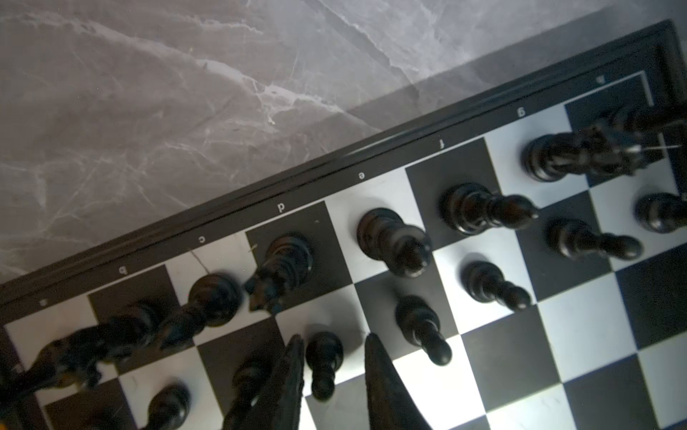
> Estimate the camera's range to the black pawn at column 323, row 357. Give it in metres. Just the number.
0.092
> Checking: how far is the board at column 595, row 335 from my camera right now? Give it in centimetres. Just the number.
10.4
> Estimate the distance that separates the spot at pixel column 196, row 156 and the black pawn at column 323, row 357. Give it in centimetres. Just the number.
10.4
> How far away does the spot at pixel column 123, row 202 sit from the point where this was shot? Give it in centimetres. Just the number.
12.0
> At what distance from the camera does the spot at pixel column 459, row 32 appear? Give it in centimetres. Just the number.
11.8
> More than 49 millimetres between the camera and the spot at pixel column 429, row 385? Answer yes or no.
Yes.
